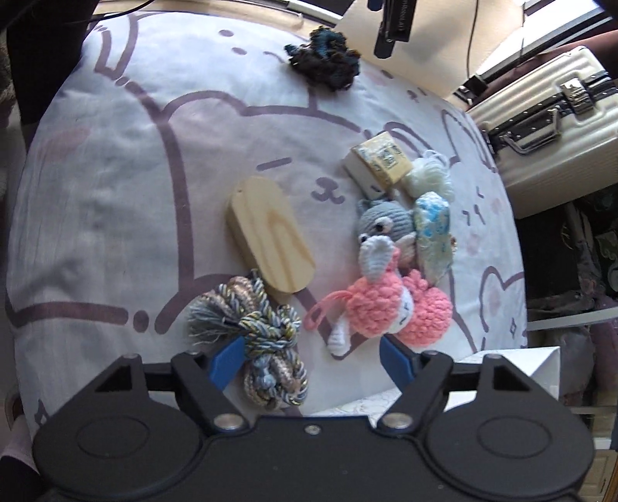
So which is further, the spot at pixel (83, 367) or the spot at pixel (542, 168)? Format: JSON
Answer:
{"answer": "spot at pixel (542, 168)"}
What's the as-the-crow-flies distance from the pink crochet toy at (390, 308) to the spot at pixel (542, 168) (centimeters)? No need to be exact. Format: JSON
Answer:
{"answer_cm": 49}
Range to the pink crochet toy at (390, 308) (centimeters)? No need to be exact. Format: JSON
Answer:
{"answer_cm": 20}
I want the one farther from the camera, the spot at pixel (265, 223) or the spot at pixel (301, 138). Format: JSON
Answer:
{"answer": "spot at pixel (301, 138)"}
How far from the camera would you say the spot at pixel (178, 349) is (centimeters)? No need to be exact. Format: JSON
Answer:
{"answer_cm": 17}
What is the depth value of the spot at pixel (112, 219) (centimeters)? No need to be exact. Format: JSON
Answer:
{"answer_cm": 16}
